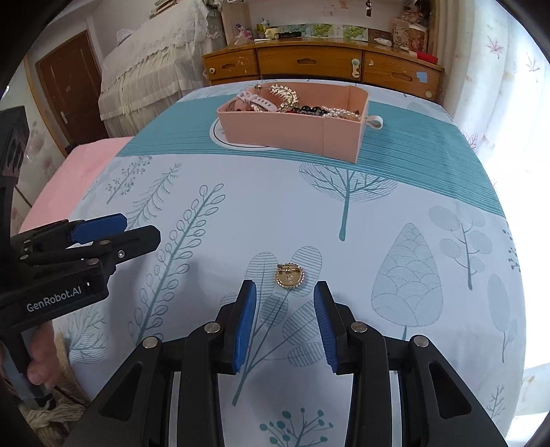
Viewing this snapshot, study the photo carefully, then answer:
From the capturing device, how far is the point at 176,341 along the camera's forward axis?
7.2cm

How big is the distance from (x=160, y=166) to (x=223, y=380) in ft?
0.849

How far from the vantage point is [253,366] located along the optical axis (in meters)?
0.111

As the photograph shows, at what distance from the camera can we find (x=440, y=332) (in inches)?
4.19

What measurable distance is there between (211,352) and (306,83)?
33.4 cm

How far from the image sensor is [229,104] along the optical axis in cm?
23.3

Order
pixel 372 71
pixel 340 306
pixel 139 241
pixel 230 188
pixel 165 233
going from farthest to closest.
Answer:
pixel 372 71, pixel 230 188, pixel 165 233, pixel 139 241, pixel 340 306

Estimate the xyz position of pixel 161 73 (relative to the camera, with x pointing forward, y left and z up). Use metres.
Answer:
(0.861, 0.763, 1.013)

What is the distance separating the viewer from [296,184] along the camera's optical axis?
0.627 ft

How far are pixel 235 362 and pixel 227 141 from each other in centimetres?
25.6

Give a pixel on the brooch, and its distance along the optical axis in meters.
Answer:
(289, 276), 0.140 meters

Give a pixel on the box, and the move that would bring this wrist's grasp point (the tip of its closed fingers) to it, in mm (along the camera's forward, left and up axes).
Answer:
(288, 132), offset (79, -4, 147)

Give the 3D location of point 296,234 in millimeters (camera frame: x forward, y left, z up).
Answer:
(161, -9, 2)

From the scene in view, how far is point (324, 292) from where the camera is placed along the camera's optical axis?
0.343 ft

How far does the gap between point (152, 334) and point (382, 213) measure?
0.670ft

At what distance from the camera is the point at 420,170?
194 mm

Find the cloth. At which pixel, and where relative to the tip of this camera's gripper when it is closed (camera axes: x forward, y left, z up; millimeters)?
(395,220), offset (31, -90, 50)

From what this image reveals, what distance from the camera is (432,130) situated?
0.810 feet

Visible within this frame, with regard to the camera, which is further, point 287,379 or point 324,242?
point 324,242

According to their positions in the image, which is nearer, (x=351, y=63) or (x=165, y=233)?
(x=165, y=233)
